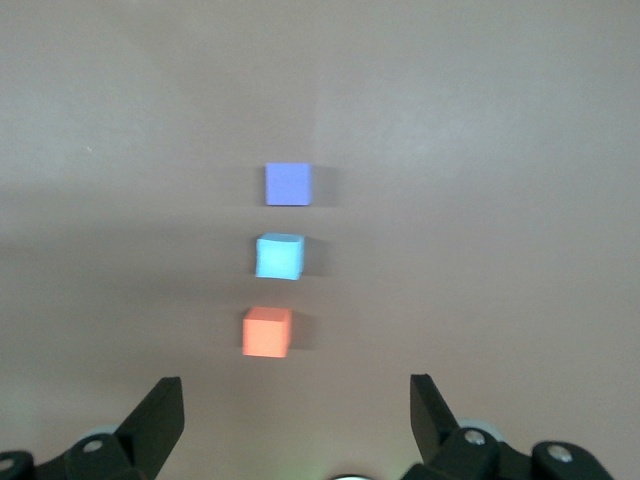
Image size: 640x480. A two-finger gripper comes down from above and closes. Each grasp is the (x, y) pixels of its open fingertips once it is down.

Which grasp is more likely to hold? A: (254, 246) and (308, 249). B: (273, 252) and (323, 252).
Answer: A

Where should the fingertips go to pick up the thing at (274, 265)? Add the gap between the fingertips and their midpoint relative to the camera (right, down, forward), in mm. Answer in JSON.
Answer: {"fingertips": [[255, 253], [307, 256]], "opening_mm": 83, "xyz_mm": [-65, 21, 612]}

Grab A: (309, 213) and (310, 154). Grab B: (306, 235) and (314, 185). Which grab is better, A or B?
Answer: A

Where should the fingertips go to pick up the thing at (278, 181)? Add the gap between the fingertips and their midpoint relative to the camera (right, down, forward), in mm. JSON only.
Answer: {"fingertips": [[264, 183], [318, 184]], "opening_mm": 81, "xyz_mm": [-47, -87, 586]}

